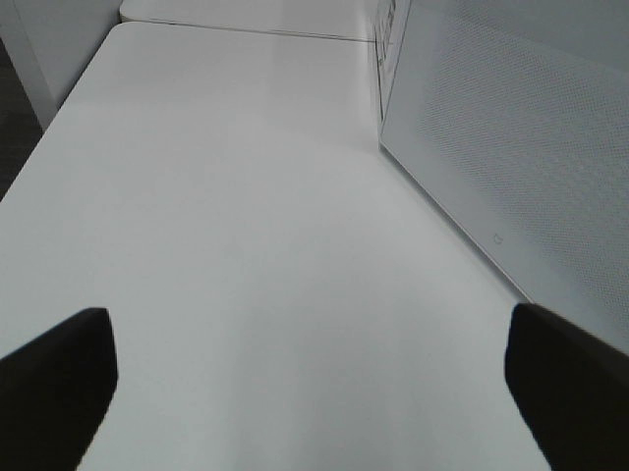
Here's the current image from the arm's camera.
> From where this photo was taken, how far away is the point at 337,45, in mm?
722 mm
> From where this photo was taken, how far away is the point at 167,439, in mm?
327 mm
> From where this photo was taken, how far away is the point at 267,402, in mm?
347 mm
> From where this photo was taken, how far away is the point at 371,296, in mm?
415 mm
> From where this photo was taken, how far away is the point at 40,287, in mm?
403 mm
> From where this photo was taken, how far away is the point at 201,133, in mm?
557 mm
